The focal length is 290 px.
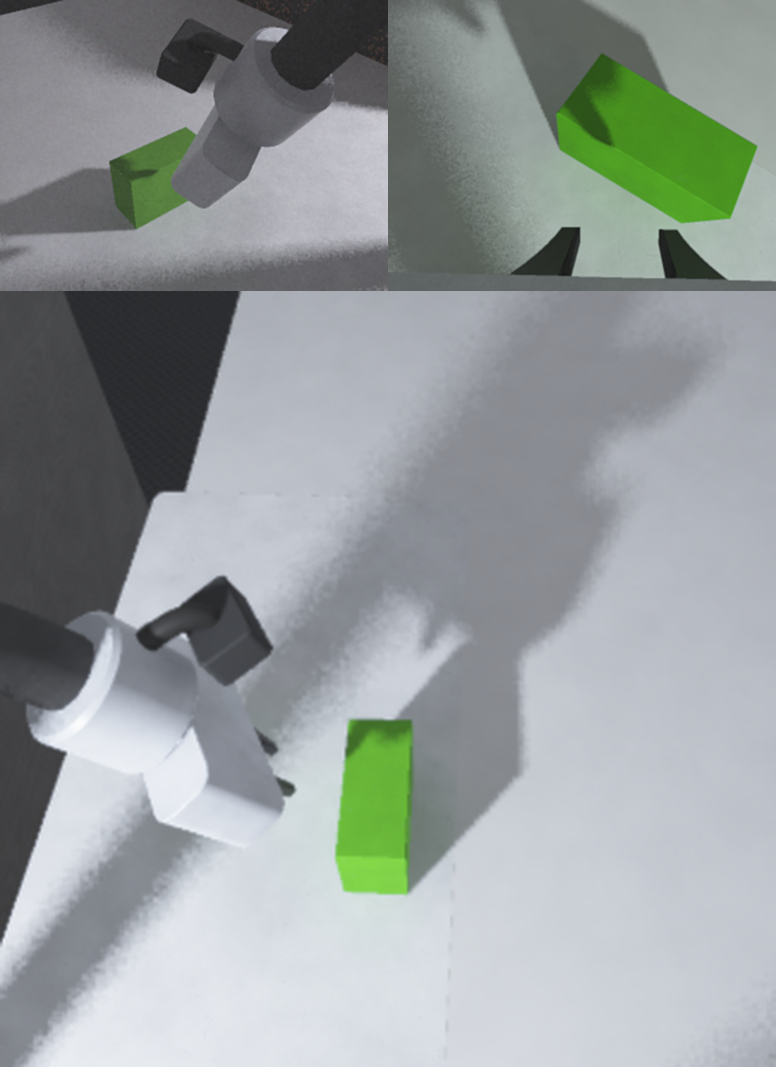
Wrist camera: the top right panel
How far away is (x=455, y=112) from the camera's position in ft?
0.736

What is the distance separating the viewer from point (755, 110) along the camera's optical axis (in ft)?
0.776

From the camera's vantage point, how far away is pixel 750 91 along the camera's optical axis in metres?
0.242

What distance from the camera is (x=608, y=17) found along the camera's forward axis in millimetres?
257

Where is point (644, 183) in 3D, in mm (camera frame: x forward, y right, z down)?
(172, 38, 23)

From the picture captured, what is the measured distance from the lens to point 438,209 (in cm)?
20.5

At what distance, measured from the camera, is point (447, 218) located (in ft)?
0.667

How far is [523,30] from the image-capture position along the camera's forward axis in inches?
9.76

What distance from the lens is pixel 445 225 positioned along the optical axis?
20.2 centimetres

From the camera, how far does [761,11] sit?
0.887 ft

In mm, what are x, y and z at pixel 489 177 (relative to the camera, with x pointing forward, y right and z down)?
(212, -62, 21)
